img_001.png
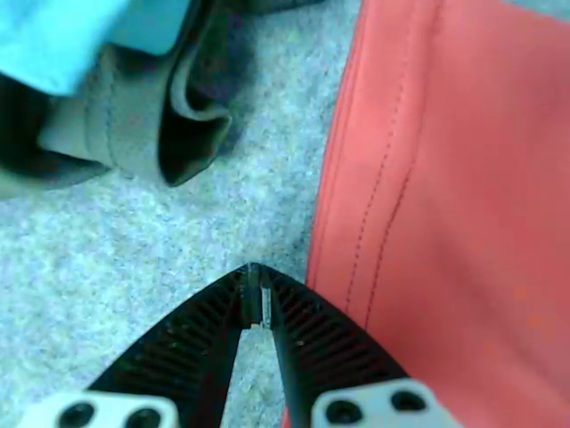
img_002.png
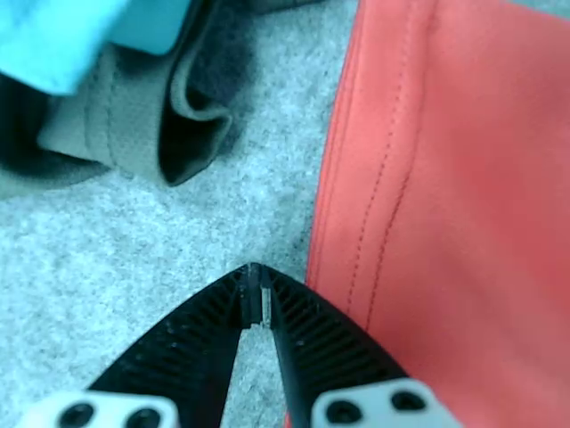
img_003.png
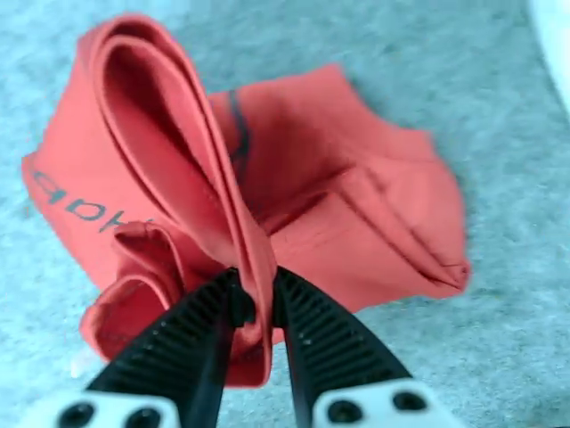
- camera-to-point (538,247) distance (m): 0.215
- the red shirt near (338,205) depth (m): 0.195
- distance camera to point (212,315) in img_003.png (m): 0.101
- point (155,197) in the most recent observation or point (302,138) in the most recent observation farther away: point (302,138) in the most recent observation
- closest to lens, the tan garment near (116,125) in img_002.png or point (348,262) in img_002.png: tan garment near (116,125) in img_002.png
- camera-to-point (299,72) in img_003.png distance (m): 0.184
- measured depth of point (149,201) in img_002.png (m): 0.117
